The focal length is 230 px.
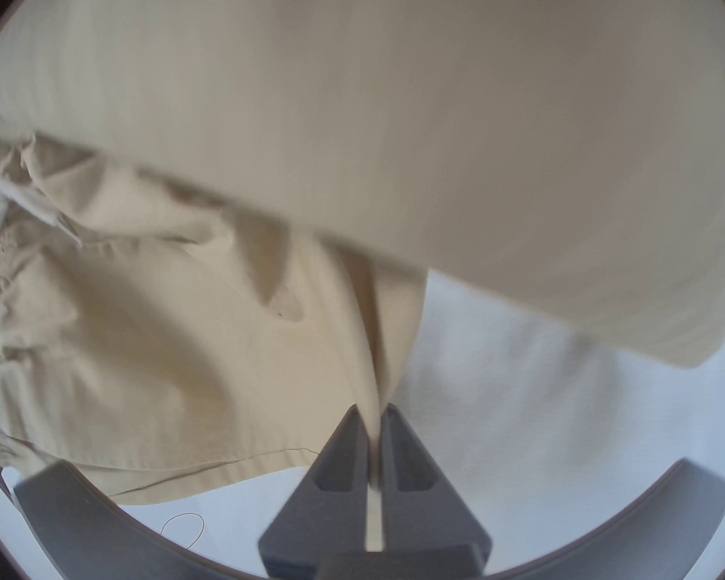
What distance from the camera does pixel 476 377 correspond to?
107mm

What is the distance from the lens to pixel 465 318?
0.11 m

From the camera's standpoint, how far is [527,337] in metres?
0.10

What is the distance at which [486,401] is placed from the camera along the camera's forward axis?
104 millimetres

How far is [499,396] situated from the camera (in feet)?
0.34

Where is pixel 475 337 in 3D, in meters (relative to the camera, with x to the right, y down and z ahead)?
(0.060, 0.025, 0.110)

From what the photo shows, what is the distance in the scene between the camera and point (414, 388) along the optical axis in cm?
12.1

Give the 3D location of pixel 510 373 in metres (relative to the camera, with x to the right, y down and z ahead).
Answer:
(0.078, 0.045, 0.101)

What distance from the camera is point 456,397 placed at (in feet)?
0.36

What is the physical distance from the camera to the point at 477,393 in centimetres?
10.6

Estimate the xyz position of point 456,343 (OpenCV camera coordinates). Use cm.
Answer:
(5.1, 2.9, 11.4)

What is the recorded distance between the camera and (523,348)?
10.1 cm
